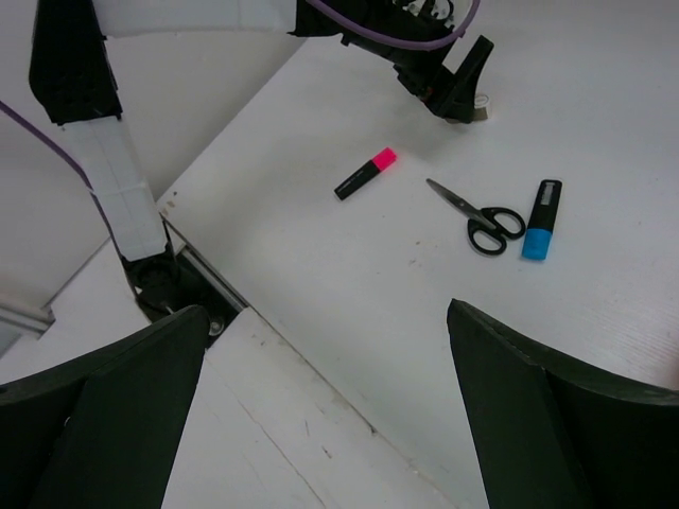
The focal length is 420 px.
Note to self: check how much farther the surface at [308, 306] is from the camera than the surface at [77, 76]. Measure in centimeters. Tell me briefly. by 21 cm
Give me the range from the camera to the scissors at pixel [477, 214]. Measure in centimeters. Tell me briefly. Roughly 52 cm from the viewpoint.
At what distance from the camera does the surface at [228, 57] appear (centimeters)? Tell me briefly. It's roughly 84 cm from the lens.
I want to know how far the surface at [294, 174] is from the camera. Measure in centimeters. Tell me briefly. 70 cm or so.
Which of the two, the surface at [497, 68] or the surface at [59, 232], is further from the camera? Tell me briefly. The more distant is the surface at [59, 232].
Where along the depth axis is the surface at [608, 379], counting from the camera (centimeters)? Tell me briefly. It's about 8 cm away.
